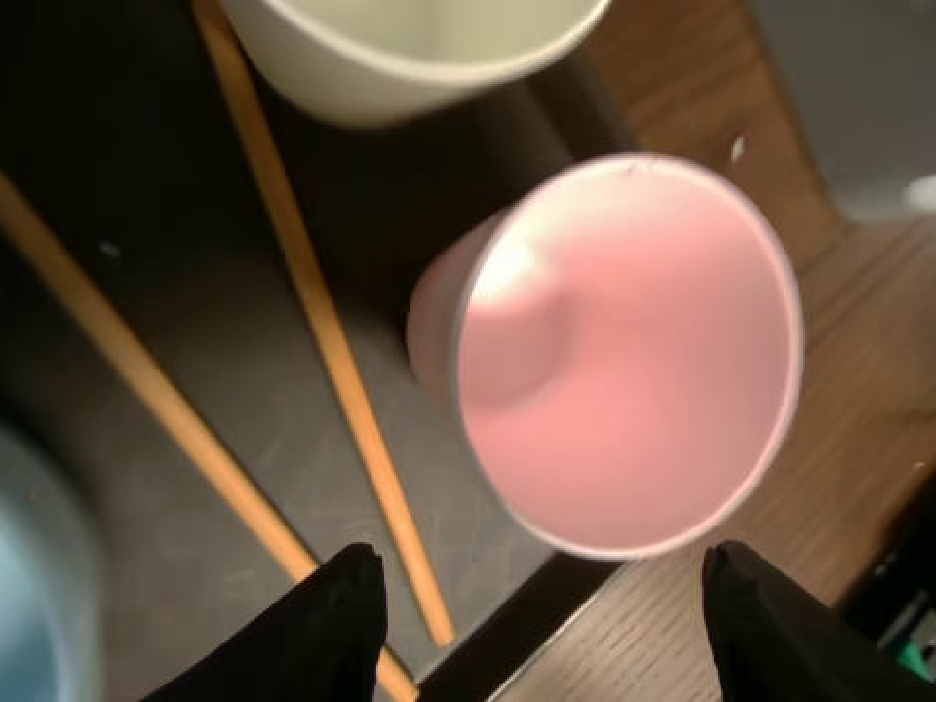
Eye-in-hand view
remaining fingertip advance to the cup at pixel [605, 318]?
97 millimeters
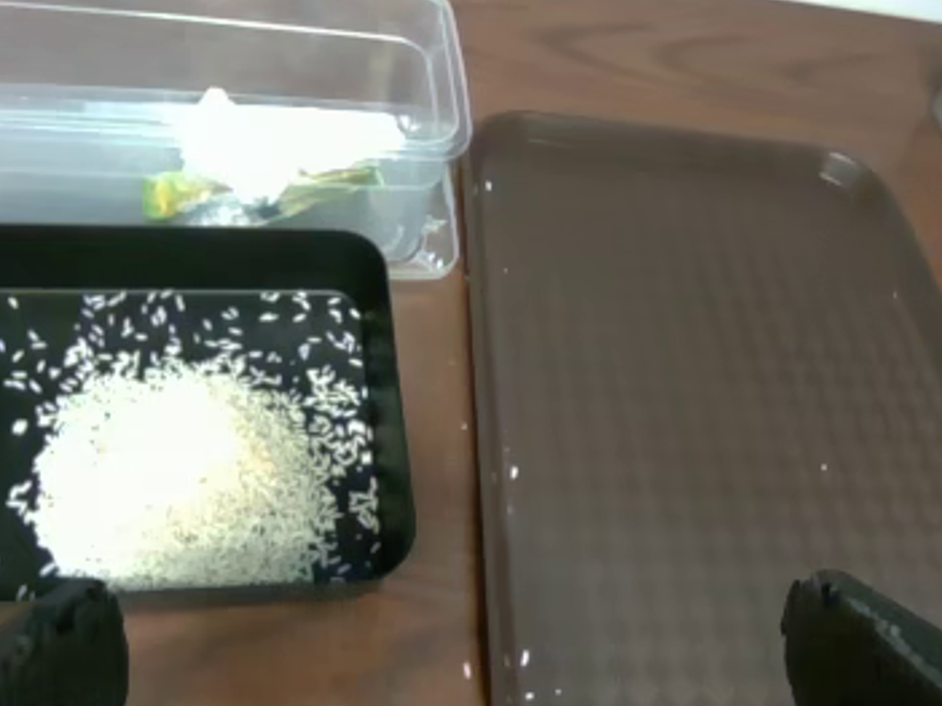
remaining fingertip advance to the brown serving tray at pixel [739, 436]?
319 millimeters
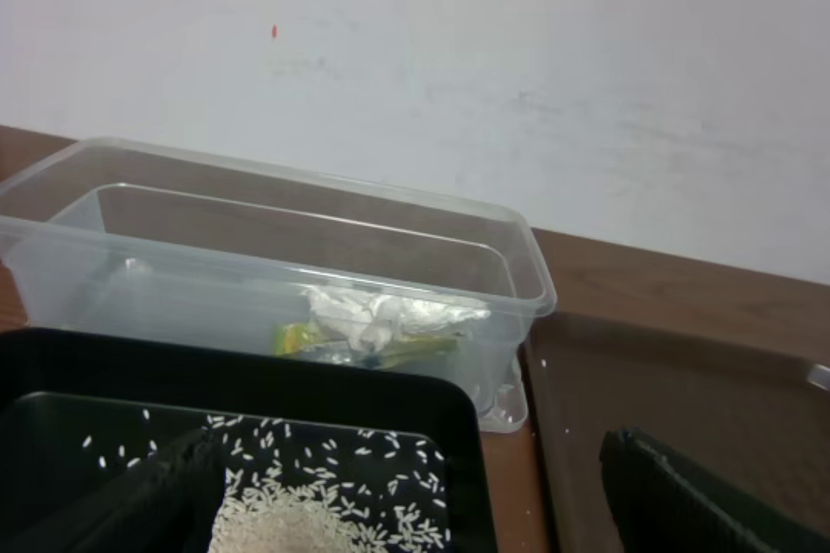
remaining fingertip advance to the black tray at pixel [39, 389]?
157 millimeters
